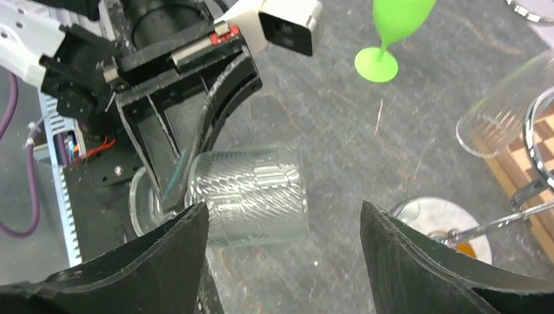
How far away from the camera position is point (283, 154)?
0.22 meters

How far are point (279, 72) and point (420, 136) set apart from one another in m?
0.25

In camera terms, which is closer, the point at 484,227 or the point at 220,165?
the point at 220,165

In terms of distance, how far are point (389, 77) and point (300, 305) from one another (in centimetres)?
38.8

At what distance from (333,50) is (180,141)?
0.43m

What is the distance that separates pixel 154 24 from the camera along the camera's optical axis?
10.24 inches

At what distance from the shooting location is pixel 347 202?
0.48m

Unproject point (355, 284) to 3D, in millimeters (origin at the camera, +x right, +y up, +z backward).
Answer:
(97, -158, -430)

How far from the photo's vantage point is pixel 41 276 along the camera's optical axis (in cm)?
41.4

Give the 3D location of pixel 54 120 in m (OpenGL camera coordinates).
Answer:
(-0.321, 0.052, -0.516)

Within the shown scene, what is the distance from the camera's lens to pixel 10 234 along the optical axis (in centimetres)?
42.2

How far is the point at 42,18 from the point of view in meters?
0.38

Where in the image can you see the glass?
(248, 195)

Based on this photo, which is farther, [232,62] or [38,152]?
[38,152]

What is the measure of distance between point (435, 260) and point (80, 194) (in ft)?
1.58

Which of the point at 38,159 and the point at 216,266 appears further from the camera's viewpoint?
the point at 38,159

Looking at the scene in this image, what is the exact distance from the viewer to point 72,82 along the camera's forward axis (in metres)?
0.39

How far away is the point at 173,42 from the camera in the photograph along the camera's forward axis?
0.24m
